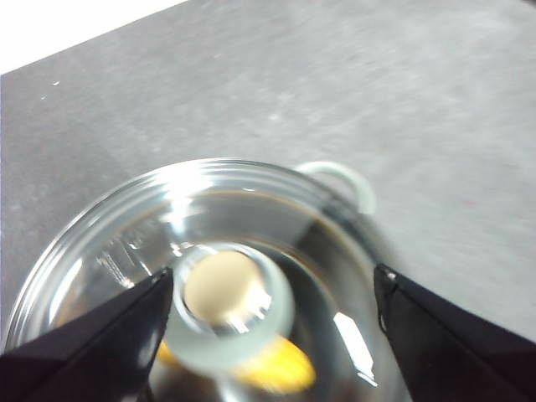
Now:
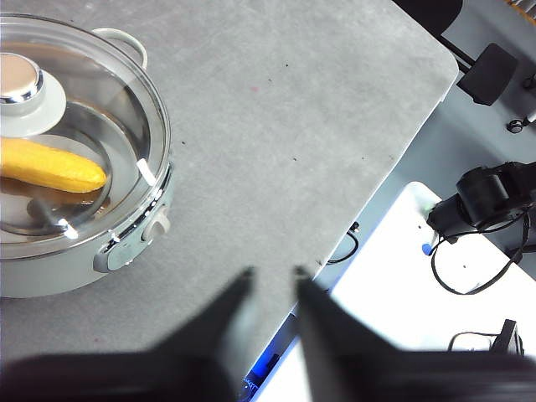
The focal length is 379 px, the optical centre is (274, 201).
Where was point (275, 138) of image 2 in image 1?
[512, 276]
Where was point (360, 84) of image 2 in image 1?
out of view
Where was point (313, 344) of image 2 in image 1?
on the gripper
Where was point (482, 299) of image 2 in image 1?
out of view
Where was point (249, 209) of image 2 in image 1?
hidden
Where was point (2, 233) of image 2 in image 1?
out of view
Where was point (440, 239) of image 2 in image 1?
out of view
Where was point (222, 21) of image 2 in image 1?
[420, 118]
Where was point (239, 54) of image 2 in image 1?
[447, 158]
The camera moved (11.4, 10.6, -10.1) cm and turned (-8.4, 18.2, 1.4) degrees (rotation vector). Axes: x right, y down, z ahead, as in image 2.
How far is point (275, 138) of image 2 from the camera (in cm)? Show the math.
Same point in image 1: (512, 276)
Lens distortion: small
Corrected for the turn = (512, 276) rotated by (8.4, -18.2, -1.4) degrees = (366, 210)
Parallax in x = 366 − 275 = 91 px
Pixels from centre = 366 − 274 = 92 px
Depth = (focal length × move right − pixels from centre × move ahead) ÷ parallax = (379 × 11.4 − 92 × (-10.1)) ÷ 91 = (4320.6 − (-929.2)) ÷ 91 = 5249.8 ÷ 91 = 57.7 cm
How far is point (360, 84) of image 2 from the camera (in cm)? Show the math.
Same point in image 1: out of view, so can't triangulate
Estimated depth ≈ 69.8 cm
